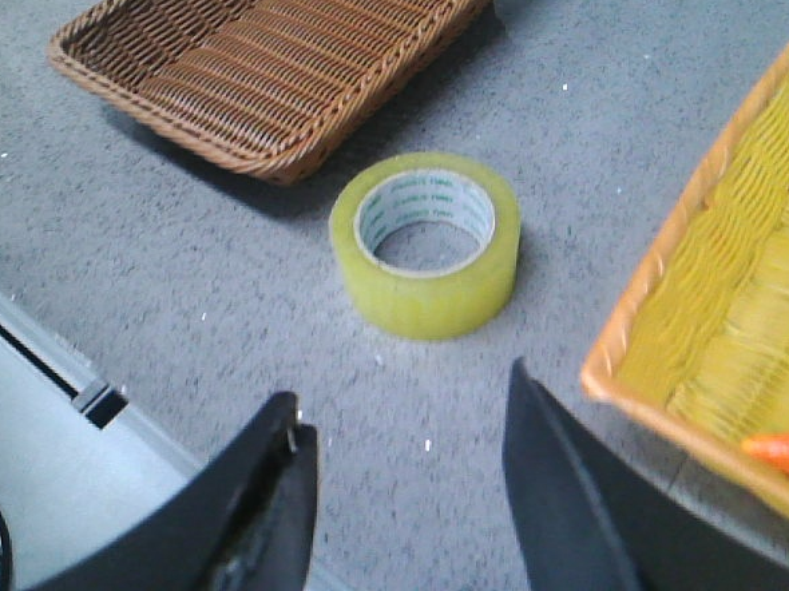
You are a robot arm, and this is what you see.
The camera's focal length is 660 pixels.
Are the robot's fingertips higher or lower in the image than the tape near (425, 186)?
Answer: In the image, the robot's fingertips appear lower than the tape near (425, 186).
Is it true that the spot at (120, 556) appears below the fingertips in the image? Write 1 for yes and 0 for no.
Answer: 1.
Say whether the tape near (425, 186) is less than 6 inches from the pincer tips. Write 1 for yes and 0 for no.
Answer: 0
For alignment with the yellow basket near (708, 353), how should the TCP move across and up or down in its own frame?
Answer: The sideways and vertical offset from the gripper's axis to the yellow basket near (708, 353) is 6.3 inches to the right and 3.9 inches down.
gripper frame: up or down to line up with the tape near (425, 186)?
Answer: For pointing at the tape near (425, 186), the required vertical shift in the tool frame is down.
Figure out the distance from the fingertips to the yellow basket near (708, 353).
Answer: The distance separating the yellow basket near (708, 353) from the fingertips is 11.0 inches.
